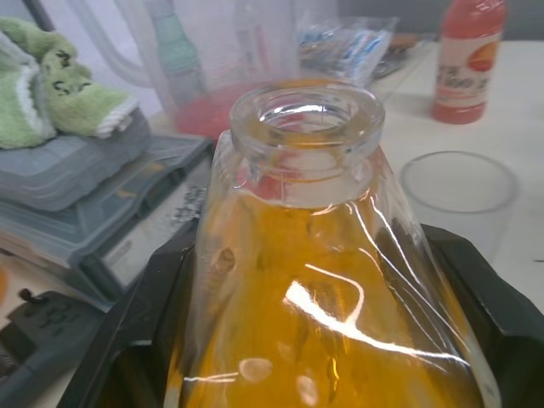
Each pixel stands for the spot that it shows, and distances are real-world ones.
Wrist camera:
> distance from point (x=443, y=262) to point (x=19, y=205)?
32.5 centimetres.
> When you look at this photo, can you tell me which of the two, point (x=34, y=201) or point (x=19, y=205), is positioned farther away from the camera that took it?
Point (x=19, y=205).
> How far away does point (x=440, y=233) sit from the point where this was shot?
7.6 centimetres.
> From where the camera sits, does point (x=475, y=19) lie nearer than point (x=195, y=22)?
No.
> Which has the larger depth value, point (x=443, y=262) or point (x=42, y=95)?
Point (x=42, y=95).
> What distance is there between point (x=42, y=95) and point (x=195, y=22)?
13.4 centimetres.
